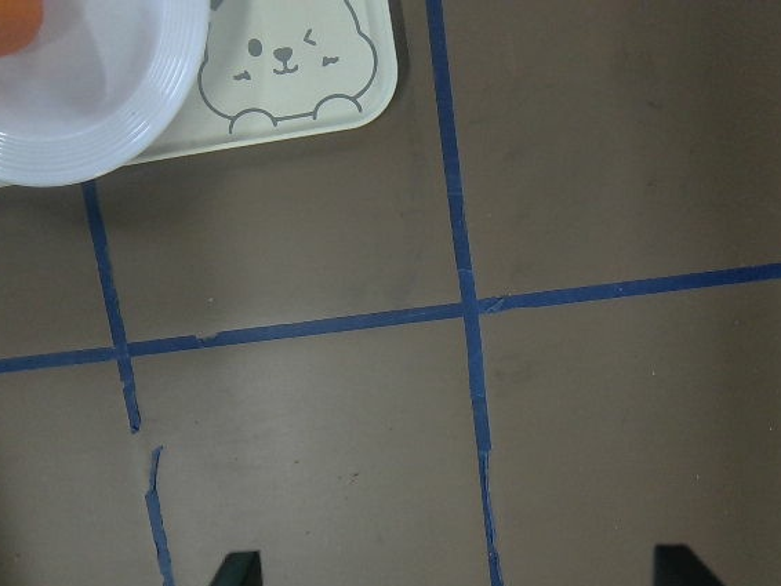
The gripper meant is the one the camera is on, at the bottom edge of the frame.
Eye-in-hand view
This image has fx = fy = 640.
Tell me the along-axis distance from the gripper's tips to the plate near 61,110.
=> 28.1 cm
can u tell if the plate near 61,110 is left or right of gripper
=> left
